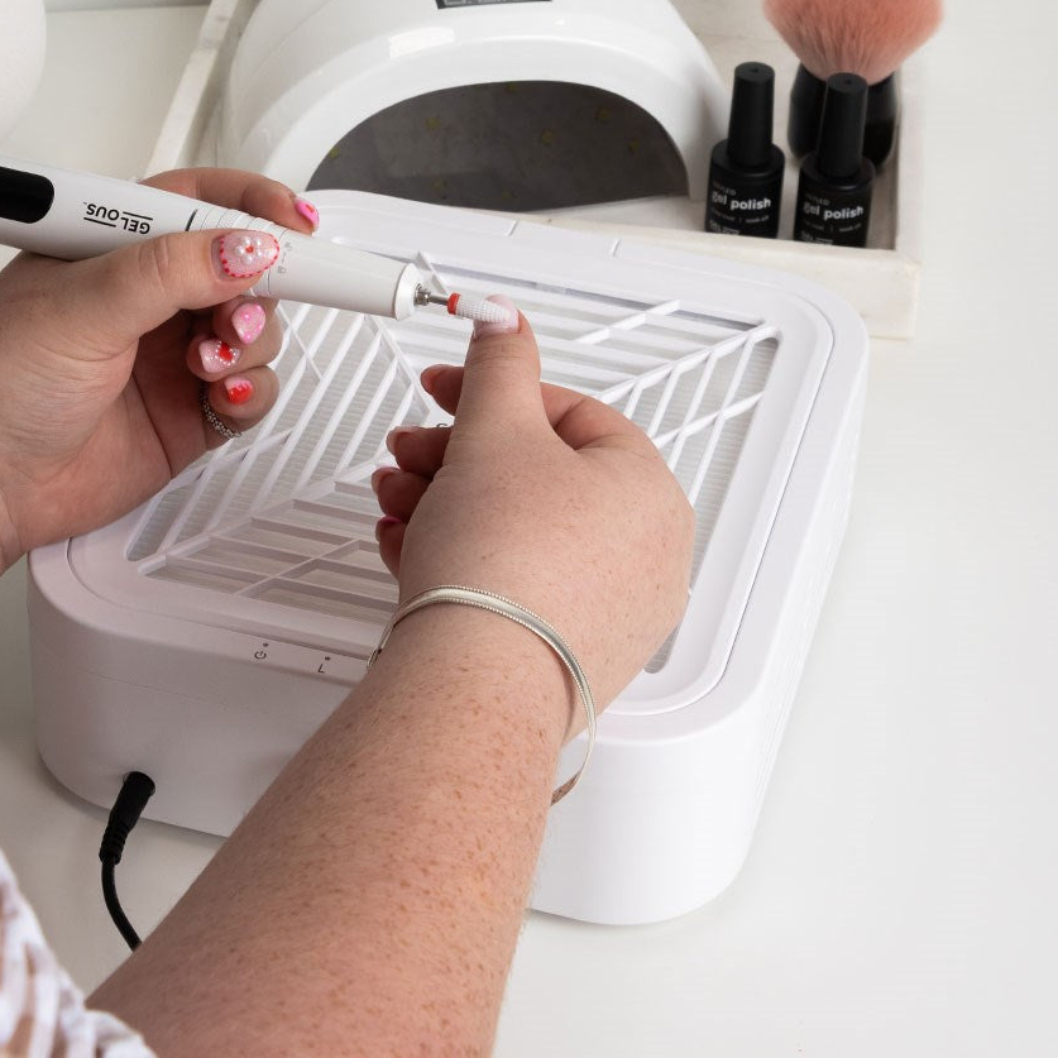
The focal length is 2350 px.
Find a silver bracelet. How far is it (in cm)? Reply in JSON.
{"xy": [521, 620], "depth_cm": 63.5}
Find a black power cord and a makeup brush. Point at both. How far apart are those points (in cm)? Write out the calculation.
Black power cord: at (116, 841), depth ≈ 72.1 cm
Makeup brush: at (850, 30), depth ≈ 92.5 cm
Difference across the image ≈ 38.5 cm
Depth difference = 92.5 − 72.1 = 20.4 cm
Total distance = √(difference across the image² + depth difference²) = √(38.5² + 20.4²) = 43.6 cm
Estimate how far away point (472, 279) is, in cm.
82.8
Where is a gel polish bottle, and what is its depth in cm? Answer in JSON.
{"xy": [747, 161], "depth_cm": 91.6}
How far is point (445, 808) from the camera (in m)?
0.590
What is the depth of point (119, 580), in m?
0.726
